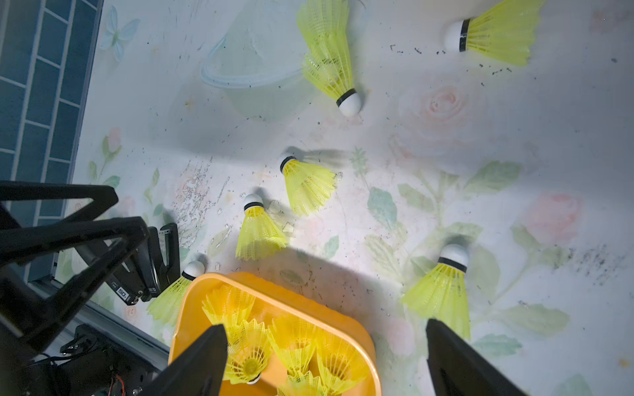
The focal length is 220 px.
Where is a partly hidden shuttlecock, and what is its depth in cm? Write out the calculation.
Location: (322, 15)
Endpoints: (304, 61), (349, 55)
Span in the image = √((349 - 304)² + (61 - 55)²) = 45 px
Actual span ≈ 5.5 cm
Depth = focal length · actual span / span in the image = 220 · 5.5 / 45 = 26.9 cm
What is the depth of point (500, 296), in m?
0.23
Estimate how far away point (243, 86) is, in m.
0.34
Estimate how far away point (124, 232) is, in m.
0.14
